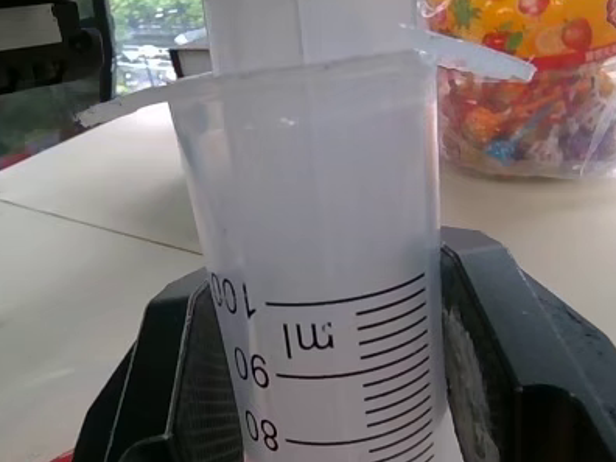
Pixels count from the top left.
The range from the camera to the syringe seen at column 313, row 269 is 7.7 centimetres.
Of pixel column 330, row 414 and pixel column 8, row 184, the lower depth value goes to pixel column 330, row 414.
Pixel column 42, row 207 is more remote from the camera than pixel column 263, row 13 by 44.8 centimetres.
The 3D distance between pixel column 330, row 414 and the syringe seen at column 313, row 269 comes to 2.1 centimetres.
A string stretched from pixel column 42, row 207 to pixel column 316, row 371 would measure 49.8 centimetres.
